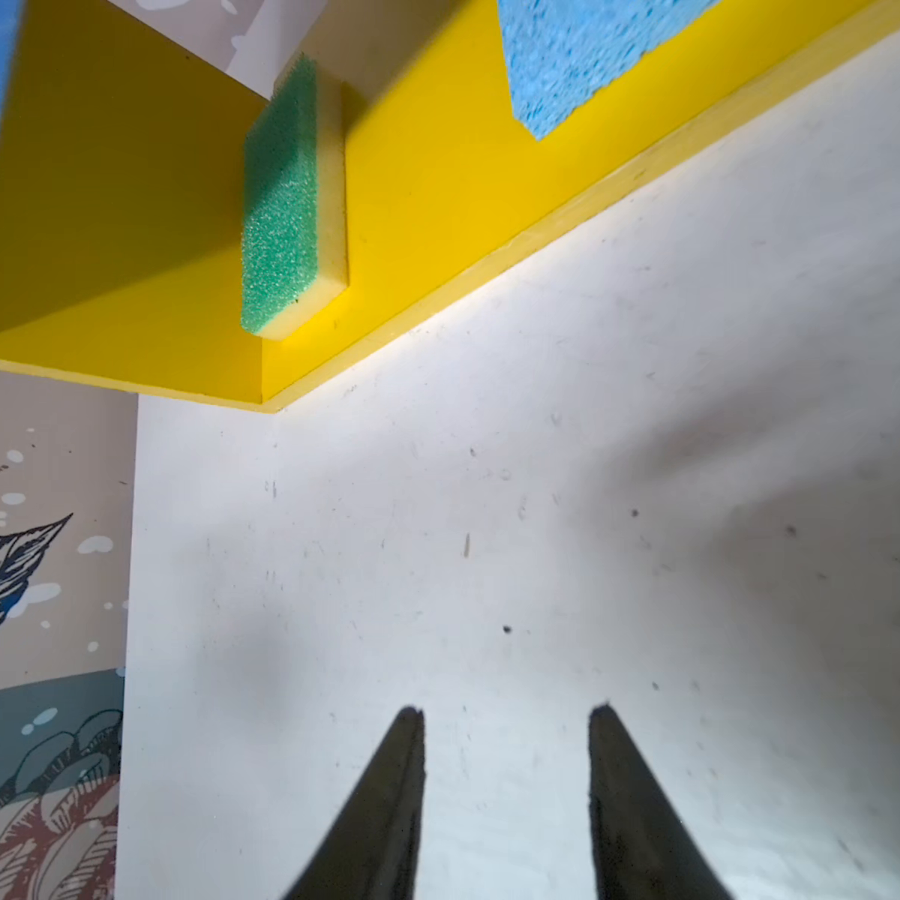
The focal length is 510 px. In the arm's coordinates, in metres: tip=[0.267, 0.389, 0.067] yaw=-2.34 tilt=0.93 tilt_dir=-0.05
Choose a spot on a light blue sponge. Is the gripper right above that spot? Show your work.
Light blue sponge: at (570, 42)
Where the gripper would land: (646, 678)
Gap right in the image ~ 0.000 m
Gap up in the image ~ 0.164 m
Image right, in the arm's axes = (cos(yaw), sin(yaw)) = (cos(-2.34), sin(-2.34)) = (-0.696, -0.718)
Image up, in the arm's axes = (-sin(yaw), cos(yaw)) = (0.718, -0.696)
Move = gap right * image right + gap up * image up = 0.000 * (-0.696, -0.718) + 0.164 * (0.718, -0.696) = (0.118, -0.114) m
New position = tip + move = (0.267, 0.389) + (0.118, -0.114) = (0.385, 0.275) m
Distance to move = sqrt(0.118**2 + (-0.114)**2) = 0.164 m
Lined up (within 0.02 m)? 0.164 >= 0.02, so no
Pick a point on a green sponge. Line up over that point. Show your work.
Green sponge: at (295, 217)
Where the gripper would land: (646, 678)
Gap right in the image ~ -0.147 m
Gap up in the image ~ 0.171 m
Image right, in the arm's axes = (cos(yaw), sin(yaw)) = (cos(-2.34), sin(-2.34)) = (-0.696, -0.718)
Image up, in the arm's axes = (-sin(yaw), cos(yaw)) = (0.718, -0.696)
Move = gap right * image right + gap up * image up = -0.147 * (-0.696, -0.718) + 0.171 * (0.718, -0.696) = (0.225, -0.013) m
New position = tip + move = (0.267, 0.389) + (0.225, -0.013) = (0.492, 0.376) m
Distance to move = sqrt(0.225**2 + (-0.013)**2) = 0.225 m
Lined up to begin with (within 0.02 m)? 0.225 >= 0.02, so no
